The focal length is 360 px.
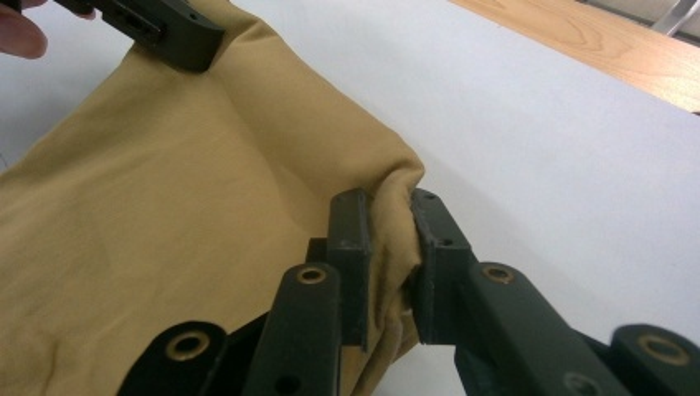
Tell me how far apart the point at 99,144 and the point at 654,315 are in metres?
0.262

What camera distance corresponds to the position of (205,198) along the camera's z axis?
0.161m

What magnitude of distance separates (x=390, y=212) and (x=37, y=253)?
16.7cm

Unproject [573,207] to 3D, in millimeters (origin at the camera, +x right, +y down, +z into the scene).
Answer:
(112, 5, 178)

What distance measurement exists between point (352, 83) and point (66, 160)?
0.163 m

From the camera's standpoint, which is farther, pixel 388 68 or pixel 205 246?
pixel 388 68

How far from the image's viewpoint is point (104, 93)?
17.8 centimetres

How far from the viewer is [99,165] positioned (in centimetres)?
17.3

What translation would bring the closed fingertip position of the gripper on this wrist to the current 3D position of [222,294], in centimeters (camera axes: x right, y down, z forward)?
(-5.3, 2.8, 1.3)

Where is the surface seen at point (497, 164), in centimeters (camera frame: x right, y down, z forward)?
(8.0, -1.8, 19.4)

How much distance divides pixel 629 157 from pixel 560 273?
0.276 ft

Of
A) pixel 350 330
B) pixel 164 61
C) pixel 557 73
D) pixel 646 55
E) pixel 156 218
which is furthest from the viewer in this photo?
pixel 646 55

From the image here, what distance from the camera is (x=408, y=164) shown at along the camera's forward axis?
4.40 inches

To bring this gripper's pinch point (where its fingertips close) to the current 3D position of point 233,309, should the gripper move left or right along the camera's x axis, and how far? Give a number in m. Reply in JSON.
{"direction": "left", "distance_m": 0.048}

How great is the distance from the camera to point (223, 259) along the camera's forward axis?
0.136 meters

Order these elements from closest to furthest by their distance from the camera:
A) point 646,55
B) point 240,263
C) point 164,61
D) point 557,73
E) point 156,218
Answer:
point 240,263 < point 156,218 < point 164,61 < point 557,73 < point 646,55

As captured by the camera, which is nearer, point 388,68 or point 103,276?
point 103,276

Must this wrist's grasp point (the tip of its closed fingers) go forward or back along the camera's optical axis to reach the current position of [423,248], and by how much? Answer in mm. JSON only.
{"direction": "back", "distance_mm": 33}

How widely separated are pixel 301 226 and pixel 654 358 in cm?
10.9

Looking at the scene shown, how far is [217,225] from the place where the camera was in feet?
0.488

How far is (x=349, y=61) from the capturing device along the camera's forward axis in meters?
0.244

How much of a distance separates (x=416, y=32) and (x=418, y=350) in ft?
0.701

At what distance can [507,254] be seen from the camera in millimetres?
167

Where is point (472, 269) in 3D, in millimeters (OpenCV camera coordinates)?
(24, 14, 71)

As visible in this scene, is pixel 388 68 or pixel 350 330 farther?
pixel 388 68

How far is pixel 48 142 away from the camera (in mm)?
176

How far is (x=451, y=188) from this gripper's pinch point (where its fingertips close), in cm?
8.8
